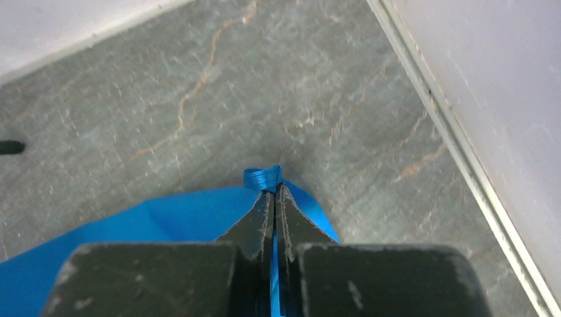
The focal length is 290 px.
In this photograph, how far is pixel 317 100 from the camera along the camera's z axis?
34.2 centimetres

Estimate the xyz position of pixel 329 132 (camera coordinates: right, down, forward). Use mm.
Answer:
(58, -32, 332)

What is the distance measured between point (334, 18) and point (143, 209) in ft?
1.08

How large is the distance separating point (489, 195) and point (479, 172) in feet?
0.08

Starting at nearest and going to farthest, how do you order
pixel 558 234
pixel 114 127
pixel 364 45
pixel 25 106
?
pixel 558 234
pixel 364 45
pixel 114 127
pixel 25 106

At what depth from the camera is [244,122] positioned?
0.35 metres

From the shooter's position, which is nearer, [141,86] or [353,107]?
[353,107]

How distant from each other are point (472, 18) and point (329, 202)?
230mm

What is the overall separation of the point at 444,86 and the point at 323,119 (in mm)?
145

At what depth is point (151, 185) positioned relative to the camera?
0.35 meters

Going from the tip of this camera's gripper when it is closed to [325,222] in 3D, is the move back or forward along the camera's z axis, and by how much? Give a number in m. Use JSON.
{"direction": "forward", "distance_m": 0.162}

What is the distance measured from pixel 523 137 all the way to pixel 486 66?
0.250ft

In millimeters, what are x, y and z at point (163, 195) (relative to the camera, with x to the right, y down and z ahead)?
(-140, 43, 343)

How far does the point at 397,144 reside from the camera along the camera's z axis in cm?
31.9

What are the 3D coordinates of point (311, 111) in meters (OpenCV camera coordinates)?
(0.039, -0.057, 0.340)

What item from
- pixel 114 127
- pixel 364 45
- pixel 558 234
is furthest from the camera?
pixel 114 127

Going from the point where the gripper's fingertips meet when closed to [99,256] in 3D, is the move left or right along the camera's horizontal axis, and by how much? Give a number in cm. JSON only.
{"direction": "left", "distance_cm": 1.9}

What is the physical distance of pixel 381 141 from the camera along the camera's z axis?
12.69 inches

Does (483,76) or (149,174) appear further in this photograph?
(149,174)

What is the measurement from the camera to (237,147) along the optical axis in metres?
0.34

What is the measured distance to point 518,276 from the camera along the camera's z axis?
11.06 inches

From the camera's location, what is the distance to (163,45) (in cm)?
38.4

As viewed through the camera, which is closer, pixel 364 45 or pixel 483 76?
pixel 483 76

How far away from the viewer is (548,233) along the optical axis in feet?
0.91

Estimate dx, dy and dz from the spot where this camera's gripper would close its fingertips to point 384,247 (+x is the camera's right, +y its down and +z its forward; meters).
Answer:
(0.014, -0.006, -0.116)

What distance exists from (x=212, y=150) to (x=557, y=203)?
0.35m

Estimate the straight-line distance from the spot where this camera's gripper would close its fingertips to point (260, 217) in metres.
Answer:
0.05
